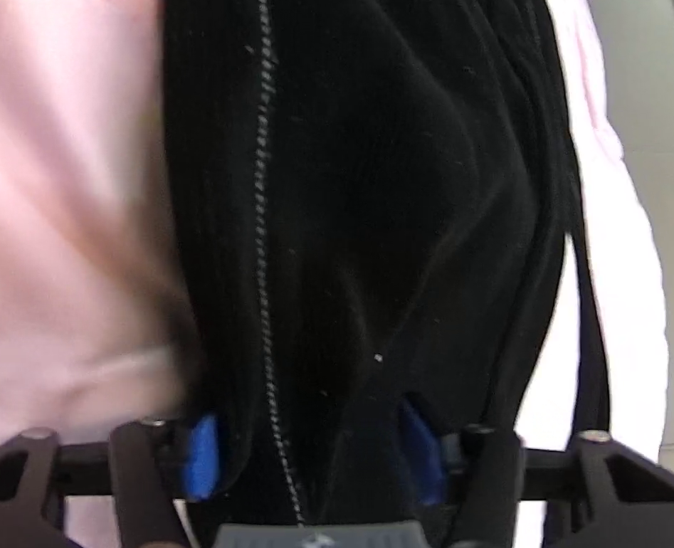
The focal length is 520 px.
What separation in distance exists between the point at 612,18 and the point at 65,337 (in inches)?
55.36

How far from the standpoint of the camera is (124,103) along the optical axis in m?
0.120

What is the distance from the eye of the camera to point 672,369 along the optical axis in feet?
3.361

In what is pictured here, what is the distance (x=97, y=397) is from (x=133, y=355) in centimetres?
1.5

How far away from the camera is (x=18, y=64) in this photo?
97mm

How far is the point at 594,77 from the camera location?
2.860ft

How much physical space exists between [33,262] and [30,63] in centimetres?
4.6

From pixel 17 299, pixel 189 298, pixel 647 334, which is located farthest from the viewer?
pixel 647 334

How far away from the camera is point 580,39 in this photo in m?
0.853

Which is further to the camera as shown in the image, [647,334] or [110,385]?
[647,334]

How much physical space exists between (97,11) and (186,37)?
2.4 cm

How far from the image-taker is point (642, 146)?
1.067m

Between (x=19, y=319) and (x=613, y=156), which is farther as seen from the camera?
(x=613, y=156)

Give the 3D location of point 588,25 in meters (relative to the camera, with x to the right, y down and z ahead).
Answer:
(0.504, -0.494, 0.892)

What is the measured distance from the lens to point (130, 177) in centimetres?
12.2

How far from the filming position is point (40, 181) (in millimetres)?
105

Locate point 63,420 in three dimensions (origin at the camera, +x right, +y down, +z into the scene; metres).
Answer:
(-0.066, 0.036, 0.114)

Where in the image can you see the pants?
[359,117]
